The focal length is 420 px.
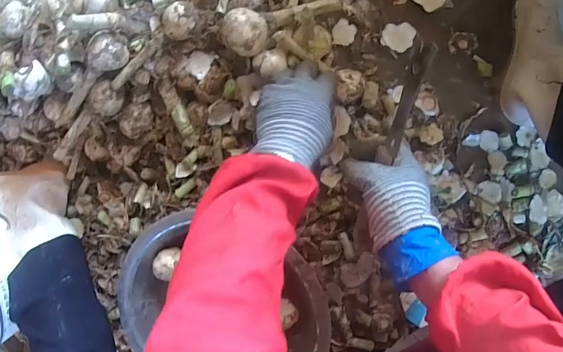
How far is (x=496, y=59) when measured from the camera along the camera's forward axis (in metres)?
0.522

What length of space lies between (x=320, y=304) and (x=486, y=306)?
0.897 ft

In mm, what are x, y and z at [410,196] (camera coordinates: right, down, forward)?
(116, 17, 364)

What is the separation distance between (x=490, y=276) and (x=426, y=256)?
0.059m

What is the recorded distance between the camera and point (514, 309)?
0.279m

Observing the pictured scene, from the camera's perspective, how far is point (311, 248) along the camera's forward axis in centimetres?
59.4

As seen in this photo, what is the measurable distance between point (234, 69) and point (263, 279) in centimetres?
35.5

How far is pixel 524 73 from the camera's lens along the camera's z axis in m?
0.440

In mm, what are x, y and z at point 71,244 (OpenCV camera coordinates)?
(-335, 93, 595)

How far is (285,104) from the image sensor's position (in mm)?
448

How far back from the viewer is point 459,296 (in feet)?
1.028

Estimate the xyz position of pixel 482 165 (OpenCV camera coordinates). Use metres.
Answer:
(0.283, -0.024, 0.548)

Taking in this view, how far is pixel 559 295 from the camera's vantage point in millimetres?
306

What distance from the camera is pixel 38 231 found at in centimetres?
58.9

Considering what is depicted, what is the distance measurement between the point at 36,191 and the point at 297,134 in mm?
477

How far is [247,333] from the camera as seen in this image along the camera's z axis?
26.4cm
